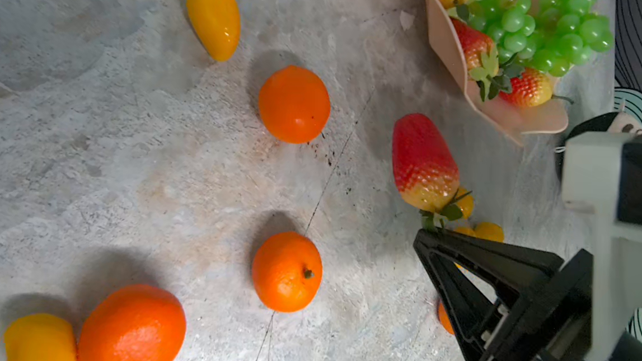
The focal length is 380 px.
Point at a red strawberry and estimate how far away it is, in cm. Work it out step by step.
Pixel: (425, 167)
Edge pixels: (399, 119), (442, 207)
Size in the image = √((442 - 399)² + (207 - 119)²) = 98 px
Physical size ≈ 6.3 cm
Depth = focal length · physical size / size in the image = 380 · 6.3 / 98 = 24.4 cm
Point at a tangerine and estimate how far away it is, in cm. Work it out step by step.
Pixel: (294, 99)
Edge pixels: (262, 121), (326, 89)
Size in the image = √((326 - 262)² + (121 - 89)²) = 72 px
Physical size ≈ 4.1 cm
Depth = focal length · physical size / size in the image = 380 · 4.1 / 72 = 21.6 cm
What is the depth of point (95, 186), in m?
0.175
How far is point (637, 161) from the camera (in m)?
0.144
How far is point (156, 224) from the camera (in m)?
0.191
